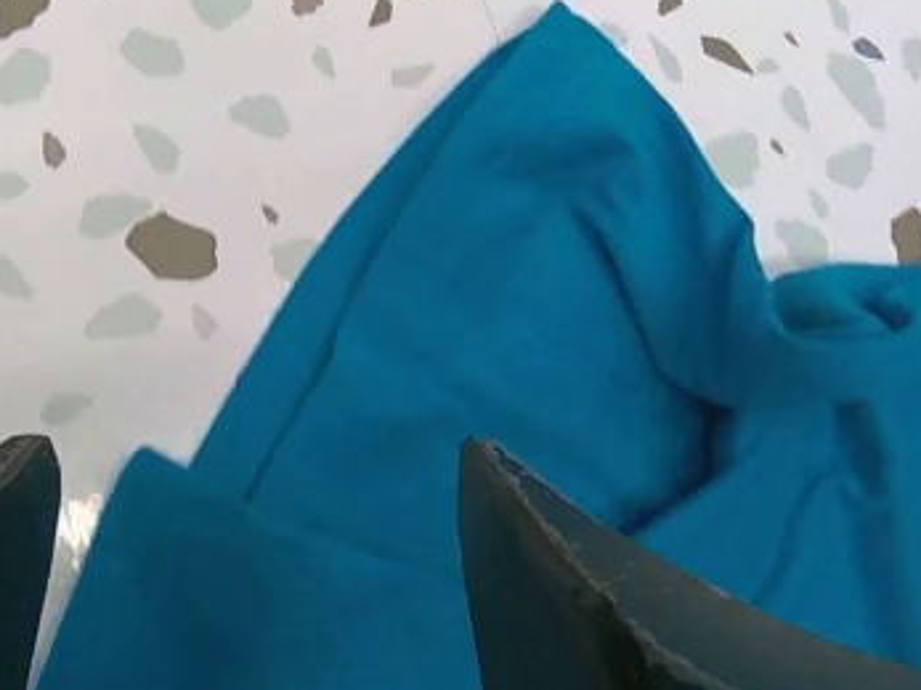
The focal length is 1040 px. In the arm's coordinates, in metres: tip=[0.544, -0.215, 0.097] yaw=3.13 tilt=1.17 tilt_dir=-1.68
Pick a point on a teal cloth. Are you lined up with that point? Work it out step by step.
Teal cloth: pixel (893, 455)
Going straight down, the gripper lands at: (180, 514)
Offset right in the image ≈ 0.191 m
Offset up in the image ≈ 0.021 m
Image right, in the arm's axes = (cos(yaw), sin(yaw)) = (cos(3.13), sin(3.13)) = (-1.000, 0.012)
Image up, in the arm's axes = (-sin(yaw), cos(yaw)) = (-0.012, -1.000)
Move = offset right * image right + offset up * image up = 0.191 * (-1.000, 0.012) + 0.021 * (-0.012, -1.000) = (-0.191, -0.019) m
Target = tip + move = (0.544, -0.215) + (-0.191, -0.019) = (0.353, -0.234) m
Distance to move = sqrt((-0.191)^2 + (-0.019)^2) = 0.192 m
Lined up (within 0.02 m)? 0.192 >= 0.02, so no
